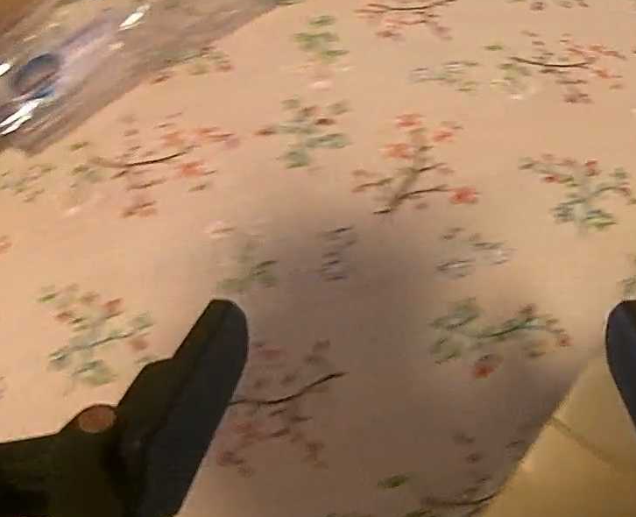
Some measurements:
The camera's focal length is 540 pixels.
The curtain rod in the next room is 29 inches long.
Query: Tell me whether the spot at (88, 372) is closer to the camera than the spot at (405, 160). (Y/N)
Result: Y
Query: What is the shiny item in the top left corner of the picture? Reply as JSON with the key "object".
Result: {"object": "clear plastic packaging"}
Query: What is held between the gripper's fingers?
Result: Nothing
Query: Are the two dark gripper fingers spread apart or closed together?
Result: The gripper fingers are spread apart.
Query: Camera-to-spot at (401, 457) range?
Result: I'd estimate 178 millimeters.
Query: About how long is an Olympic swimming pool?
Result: An Olympic swimming pool is 50 metres long.
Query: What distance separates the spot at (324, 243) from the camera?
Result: About 214 millimeters from the camera.
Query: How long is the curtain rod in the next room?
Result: The curtain rod is 29 inches long.
